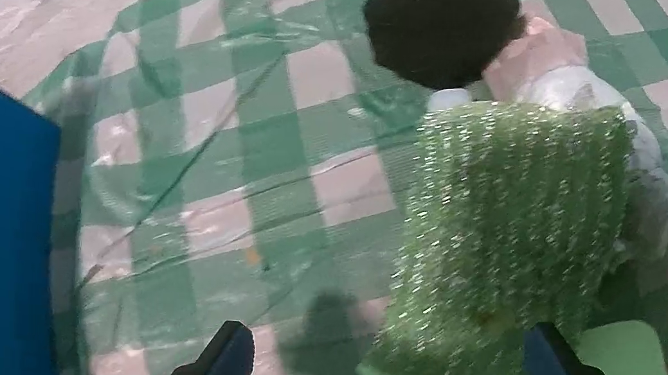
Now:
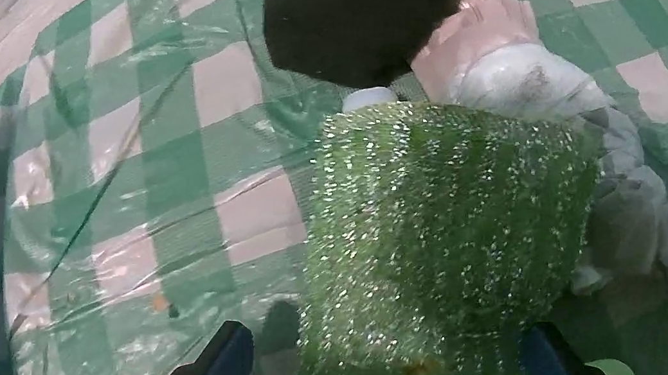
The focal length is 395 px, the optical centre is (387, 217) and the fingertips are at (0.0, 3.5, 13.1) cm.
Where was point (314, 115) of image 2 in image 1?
[400, 107]
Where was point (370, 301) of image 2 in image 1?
[457, 251]
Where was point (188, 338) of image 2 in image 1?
[278, 289]
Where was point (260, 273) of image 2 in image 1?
[351, 234]
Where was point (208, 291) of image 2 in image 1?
[302, 247]
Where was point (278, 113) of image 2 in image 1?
[369, 104]
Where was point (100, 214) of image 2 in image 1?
[193, 176]
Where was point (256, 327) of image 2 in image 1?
[345, 280]
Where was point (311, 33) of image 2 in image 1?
[407, 39]
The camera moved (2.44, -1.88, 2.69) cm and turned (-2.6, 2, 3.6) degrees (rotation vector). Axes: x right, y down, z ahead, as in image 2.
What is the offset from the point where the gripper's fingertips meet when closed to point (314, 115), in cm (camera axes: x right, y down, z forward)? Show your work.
Same point in image 1: (400, 107)
Lens distortion: small
With the camera's turn undone = (400, 107) rotated by (2.6, -2, -3.6) degrees = (379, 87)
Shift in x = 379 - 314 = 65 px
Pixels from centre = 379 - 387 = -8 px
Depth = (focal length * move right - pixels from centre * move ahead) / shift = (395 * 2.44 - (-8) * 2.69) / 65 = (963.8 - (-21.52)) / 65 = 985.32 / 65 = 15.2 cm
Right of the camera ≈ -2.9 cm
Down from the camera ≈ -4.1 cm
Offset = (right, down, depth) - fingertips = (-2.9, -4.1, 15.2) - (0.0, 3.5, 13.1) = (-2.9, -7.6, 2.1) cm
Between the fingers? no
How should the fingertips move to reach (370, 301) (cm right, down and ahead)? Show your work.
Same point in image 1: (457, 251)
Lens distortion: small
With the camera's turn undone = (457, 251) rotated by (2.6, -2, -3.6) degrees = (444, 229)
Shift in x = 444 - 370 = 74 px
Pixels from centre = 444 - 387 = 57 px
Depth = (focal length * move right - pixels from centre * move ahead) / shift = (395 * 2.44 - 57 * 2.69) / 74 = (963.8 - 153.33) / 74 = 810.47 / 74 = 11.0 cm
Right of the camera = (x - centre x) * depth / focal length = (370 - 387) * 11.0 / 395 = -0.5 cm
Down from the camera = (y - centre y) * depth / focal length = (301 - 217) * 11.0 / 395 = 2.3 cm
Offset = (right, down, depth) - fingertips = (-0.5, 2.3, 11.0) - (0.0, 3.5, 13.1) = (-0.5, -1.2, -2.1) cm
Between the fingers? maybe
